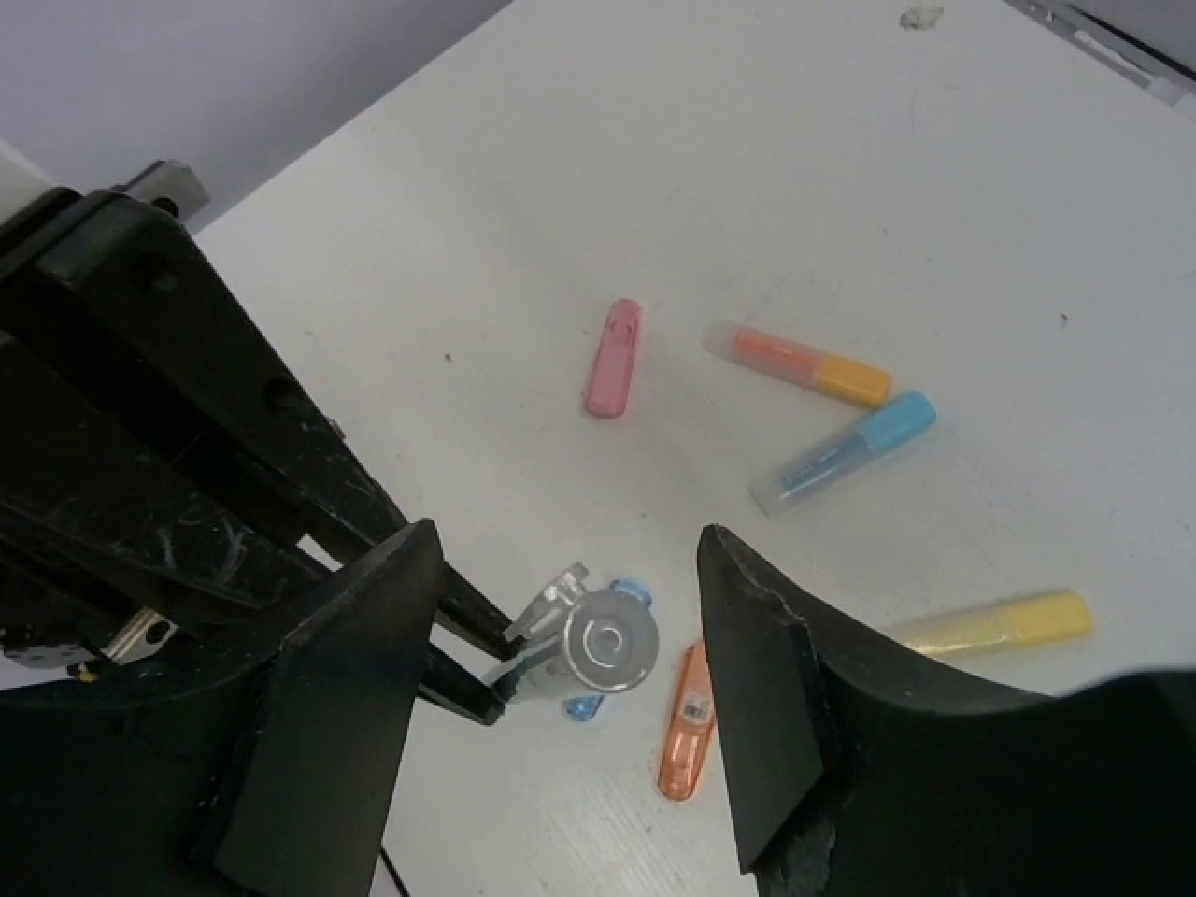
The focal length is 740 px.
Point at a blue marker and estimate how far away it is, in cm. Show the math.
Location: (907, 415)
Edges: (759, 503), (930, 403)
Apparent size = √((930 − 759)² + (503 − 403)²) = 198 px
Physical size ≈ 11.9 cm
Distance = focal length × physical size / apparent size = 740 × 11.9 / 198 = 44.5 cm
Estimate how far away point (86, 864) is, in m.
0.053
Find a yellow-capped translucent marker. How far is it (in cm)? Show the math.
Location: (853, 382)
Edges: (707, 336), (889, 392)
Apparent size = √((889 − 707)² + (392 − 336)²) = 190 px
Physical size ≈ 12.2 cm
Distance = focal length × physical size / apparent size = 740 × 12.2 / 190 = 47.5 cm
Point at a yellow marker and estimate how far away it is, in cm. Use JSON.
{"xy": [1056, 615], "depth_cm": 39.1}
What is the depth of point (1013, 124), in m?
0.506
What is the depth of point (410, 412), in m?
0.522
